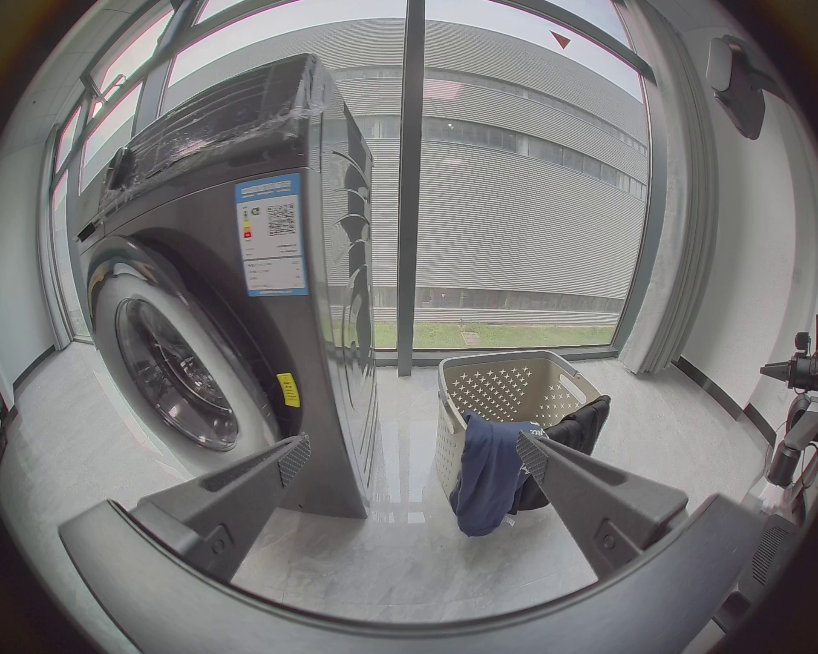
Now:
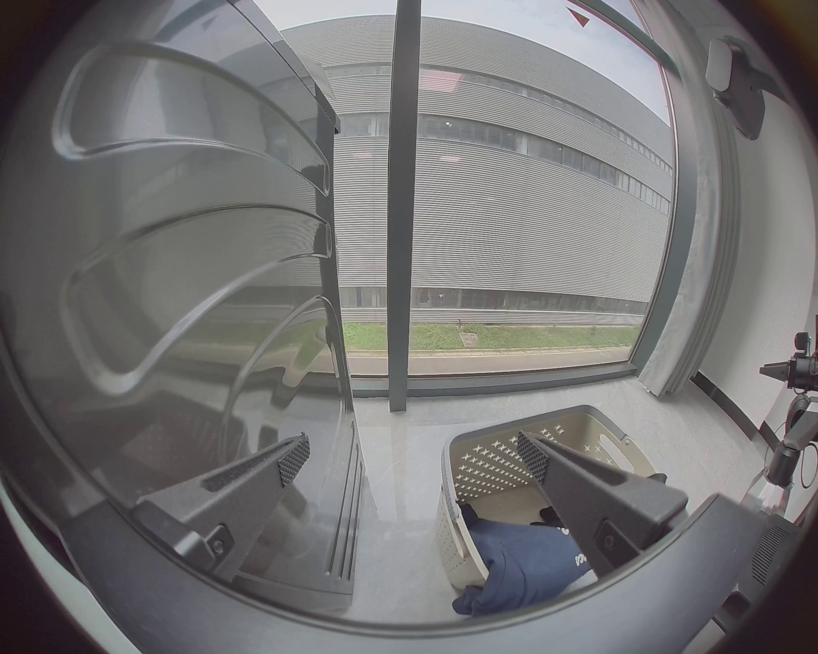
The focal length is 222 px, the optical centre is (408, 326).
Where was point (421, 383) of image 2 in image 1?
[424, 355]
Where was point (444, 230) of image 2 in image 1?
[441, 229]
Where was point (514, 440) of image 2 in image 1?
[491, 373]
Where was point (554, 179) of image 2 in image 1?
[530, 187]
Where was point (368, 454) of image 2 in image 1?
[381, 406]
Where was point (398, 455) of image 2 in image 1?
[406, 406]
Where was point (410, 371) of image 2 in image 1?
[415, 345]
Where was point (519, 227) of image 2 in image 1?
[502, 227]
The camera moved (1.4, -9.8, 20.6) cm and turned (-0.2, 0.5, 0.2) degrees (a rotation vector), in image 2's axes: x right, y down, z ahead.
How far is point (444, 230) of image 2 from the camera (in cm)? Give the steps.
Same point in image 1: (441, 229)
Lens distortion: small
With the camera's turn undone = (441, 229) rotated by (0.2, -0.5, -0.2) degrees = (439, 228)
Shift in x = 439 - 444 = -5 px, too small to triangulate
Depth by eye ~ 70.5 cm
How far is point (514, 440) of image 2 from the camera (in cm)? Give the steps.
Same point in image 1: (491, 373)
Lens distortion: too large to triangulate
Depth by eye ~ 38.8 cm
